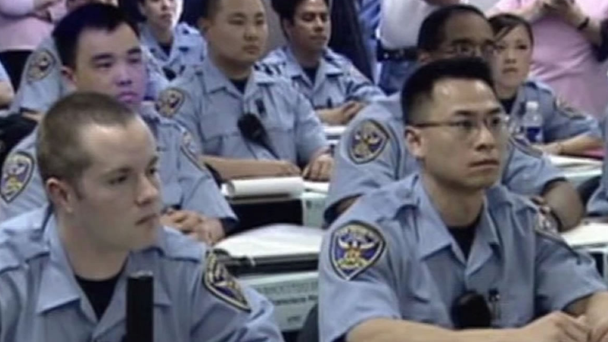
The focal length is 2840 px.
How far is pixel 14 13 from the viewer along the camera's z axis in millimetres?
10987

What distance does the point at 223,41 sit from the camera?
9595mm

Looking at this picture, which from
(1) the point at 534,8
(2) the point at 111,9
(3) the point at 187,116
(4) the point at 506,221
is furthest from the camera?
(1) the point at 534,8

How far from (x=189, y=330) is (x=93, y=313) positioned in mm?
251

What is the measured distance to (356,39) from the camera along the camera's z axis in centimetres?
1350

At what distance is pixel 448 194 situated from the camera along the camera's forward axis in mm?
5535

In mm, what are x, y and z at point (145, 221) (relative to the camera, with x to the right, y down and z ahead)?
(-265, 84, 4742)

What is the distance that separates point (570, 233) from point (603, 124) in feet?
5.58

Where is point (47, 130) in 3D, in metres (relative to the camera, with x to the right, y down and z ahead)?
(-0.44, -0.07, 4.92)

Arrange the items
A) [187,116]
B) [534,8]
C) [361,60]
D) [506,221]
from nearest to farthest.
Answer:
1. [506,221]
2. [187,116]
3. [534,8]
4. [361,60]

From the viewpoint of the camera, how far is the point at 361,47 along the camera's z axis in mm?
13485

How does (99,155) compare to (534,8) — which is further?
(534,8)

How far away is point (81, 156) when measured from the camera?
15.7 feet

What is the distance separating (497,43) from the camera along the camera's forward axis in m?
9.58

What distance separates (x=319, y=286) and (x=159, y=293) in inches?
25.2

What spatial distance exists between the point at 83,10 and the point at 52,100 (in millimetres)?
864

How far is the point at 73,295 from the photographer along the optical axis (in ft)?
15.4

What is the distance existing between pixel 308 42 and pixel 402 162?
461 centimetres

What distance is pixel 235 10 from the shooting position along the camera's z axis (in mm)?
9736

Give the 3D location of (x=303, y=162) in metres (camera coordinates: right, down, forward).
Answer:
(0.00, -0.03, 9.70)

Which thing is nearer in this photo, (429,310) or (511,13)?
(429,310)

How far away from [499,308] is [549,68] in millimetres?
5921

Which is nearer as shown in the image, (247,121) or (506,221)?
(506,221)
